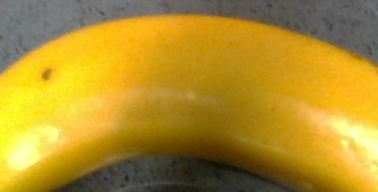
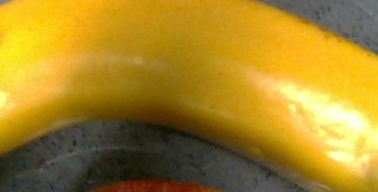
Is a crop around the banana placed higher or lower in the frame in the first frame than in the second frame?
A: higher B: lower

B

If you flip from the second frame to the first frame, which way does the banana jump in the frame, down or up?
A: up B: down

B

